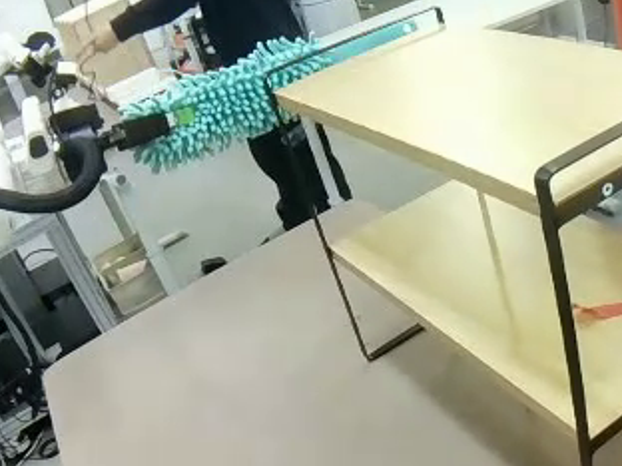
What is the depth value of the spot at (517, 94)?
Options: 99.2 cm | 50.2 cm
50.2 cm
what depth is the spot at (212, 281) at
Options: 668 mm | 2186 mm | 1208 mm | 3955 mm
1208 mm
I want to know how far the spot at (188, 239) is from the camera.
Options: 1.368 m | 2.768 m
2.768 m
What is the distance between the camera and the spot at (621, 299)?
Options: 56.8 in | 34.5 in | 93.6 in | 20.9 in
20.9 in
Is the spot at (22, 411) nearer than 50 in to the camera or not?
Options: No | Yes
No
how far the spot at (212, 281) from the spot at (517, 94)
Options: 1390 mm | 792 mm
792 mm
